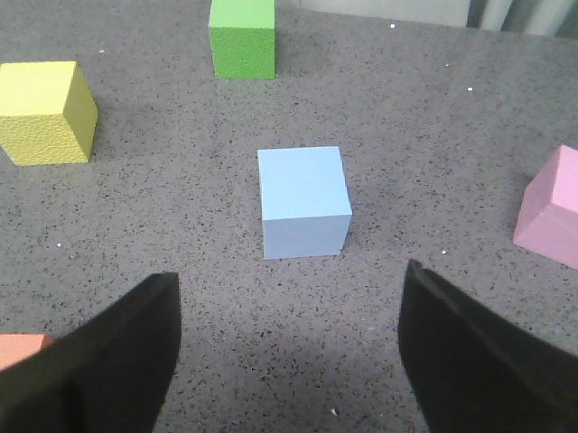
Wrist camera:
Where along the depth axis is the surface at x=472, y=226, counting from the camera?
a) 0.171m b) 0.362m c) 1.625m d) 0.767m
=> b)
What margin of depth does the surface at x=406, y=185 have over the surface at x=90, y=409?
a) 0.083m b) 0.314m c) 0.043m d) 0.161m
=> b)
For this image, determine the depth of the surface at x=63, y=44.
a) 0.940m b) 0.475m c) 1.861m
=> b)
In terms of distance to the camera, which is greater: the surface at x=312, y=345 or the surface at x=508, y=87?
a) the surface at x=312, y=345 b) the surface at x=508, y=87
=> b)
